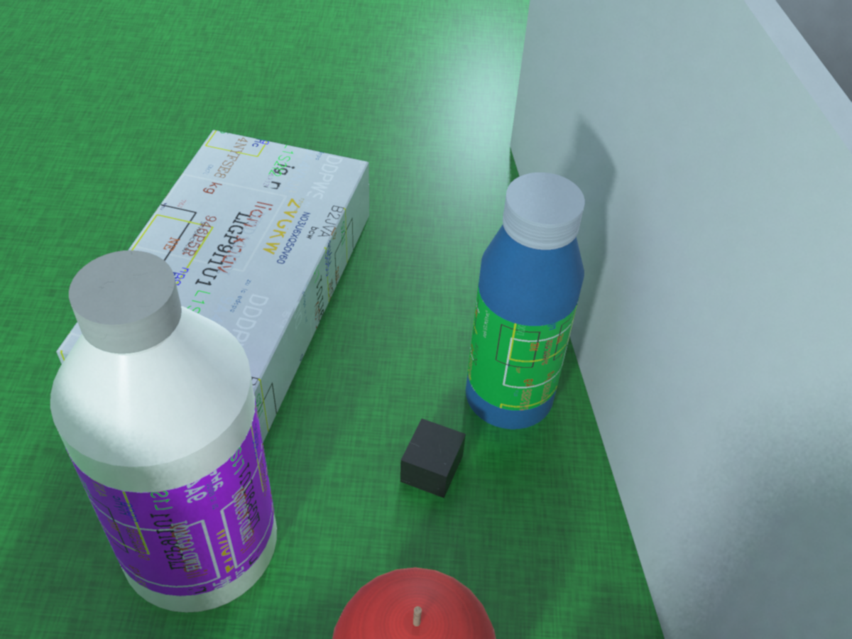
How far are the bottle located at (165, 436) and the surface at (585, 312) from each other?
224 millimeters
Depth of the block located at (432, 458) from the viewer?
390 millimeters
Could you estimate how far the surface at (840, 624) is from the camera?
233 millimeters
